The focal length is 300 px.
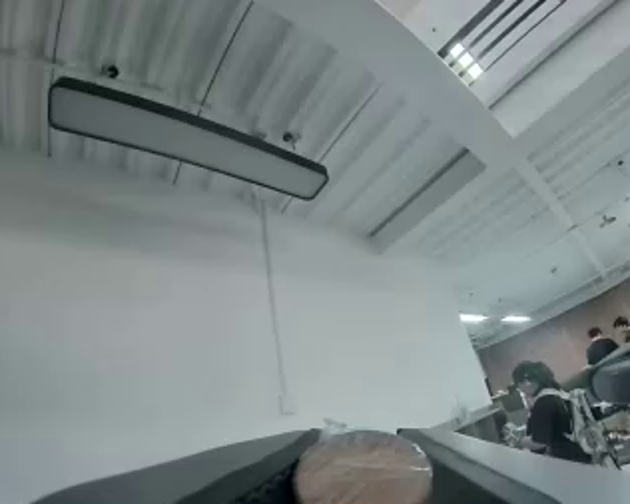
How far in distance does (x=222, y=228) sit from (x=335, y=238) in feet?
2.944

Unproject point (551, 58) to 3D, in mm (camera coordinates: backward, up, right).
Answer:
(-1314, 1210, 1349)

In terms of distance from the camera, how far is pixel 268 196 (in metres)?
2.029

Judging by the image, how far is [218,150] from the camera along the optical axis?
4.000ft

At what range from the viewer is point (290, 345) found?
1.579 m

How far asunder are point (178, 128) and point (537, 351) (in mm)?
6897

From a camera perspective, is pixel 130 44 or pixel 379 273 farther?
pixel 379 273

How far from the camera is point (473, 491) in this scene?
0.181 ft

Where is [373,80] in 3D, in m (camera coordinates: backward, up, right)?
(-1.422, 0.883, 0.277)

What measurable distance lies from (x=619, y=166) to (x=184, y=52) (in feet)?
11.770

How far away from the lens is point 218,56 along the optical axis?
4.081 ft

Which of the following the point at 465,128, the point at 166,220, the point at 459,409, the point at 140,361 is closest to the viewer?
the point at 140,361

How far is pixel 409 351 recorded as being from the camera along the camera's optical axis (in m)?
2.067

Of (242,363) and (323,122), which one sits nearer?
(242,363)

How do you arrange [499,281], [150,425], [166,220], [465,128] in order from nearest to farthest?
[150,425]
[465,128]
[166,220]
[499,281]

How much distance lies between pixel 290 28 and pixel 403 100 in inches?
27.78

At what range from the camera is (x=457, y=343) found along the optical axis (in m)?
2.470

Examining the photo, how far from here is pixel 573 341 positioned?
14.434 ft

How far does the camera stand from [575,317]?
4.515 meters

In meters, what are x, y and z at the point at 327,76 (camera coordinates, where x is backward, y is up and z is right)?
(-1.391, 0.866, 0.044)

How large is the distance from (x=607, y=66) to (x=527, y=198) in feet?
4.977

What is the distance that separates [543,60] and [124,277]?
255.8 centimetres

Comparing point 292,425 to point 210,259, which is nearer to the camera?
point 292,425
